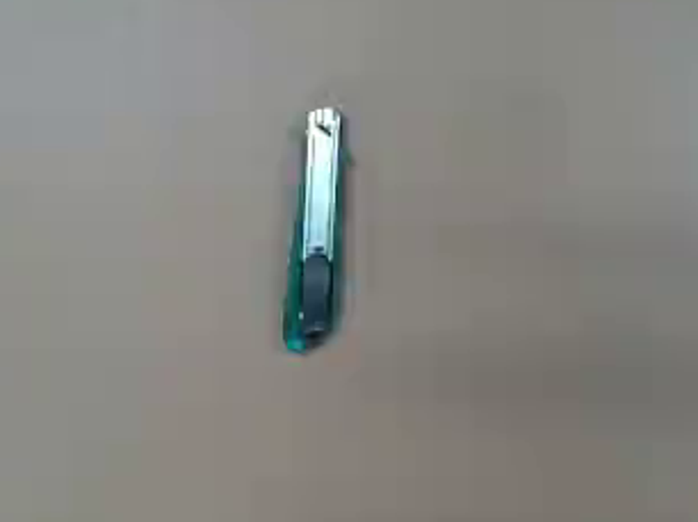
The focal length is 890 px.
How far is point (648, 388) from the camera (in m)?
0.646
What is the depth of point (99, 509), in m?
0.668
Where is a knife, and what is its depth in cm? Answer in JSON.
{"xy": [311, 229], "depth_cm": 61.9}
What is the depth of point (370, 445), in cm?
65.7
